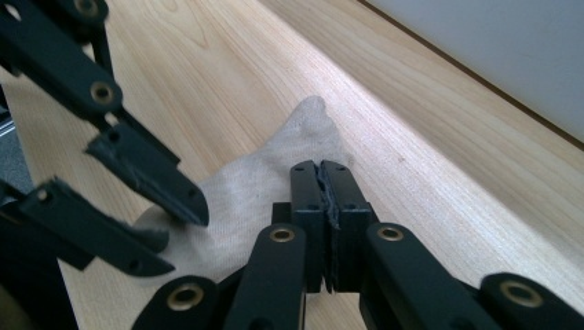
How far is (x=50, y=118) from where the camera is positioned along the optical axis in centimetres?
18.4

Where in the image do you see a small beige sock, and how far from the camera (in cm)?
[255,186], 10.3 cm

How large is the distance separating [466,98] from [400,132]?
0.04 meters

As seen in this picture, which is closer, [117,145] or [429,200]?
[117,145]

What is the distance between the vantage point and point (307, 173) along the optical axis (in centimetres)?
8.2

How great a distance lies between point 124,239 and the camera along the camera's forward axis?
3.35 inches

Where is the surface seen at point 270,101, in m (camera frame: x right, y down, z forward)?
(-0.012, -0.035, 0.167)

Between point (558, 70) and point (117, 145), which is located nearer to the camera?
point (117, 145)

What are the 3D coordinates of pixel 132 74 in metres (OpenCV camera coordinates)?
(-0.102, -0.058, 0.191)

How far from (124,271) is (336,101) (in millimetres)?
123

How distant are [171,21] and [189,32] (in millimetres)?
21

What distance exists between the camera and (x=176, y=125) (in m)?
0.17

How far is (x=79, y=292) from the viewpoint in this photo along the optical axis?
13.5cm

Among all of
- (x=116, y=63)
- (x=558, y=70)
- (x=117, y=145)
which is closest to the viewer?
(x=117, y=145)

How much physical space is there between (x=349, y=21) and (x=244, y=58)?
6.9 centimetres

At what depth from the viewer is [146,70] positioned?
19.1 cm

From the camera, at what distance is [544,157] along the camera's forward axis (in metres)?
0.13

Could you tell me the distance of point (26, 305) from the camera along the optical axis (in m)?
0.22
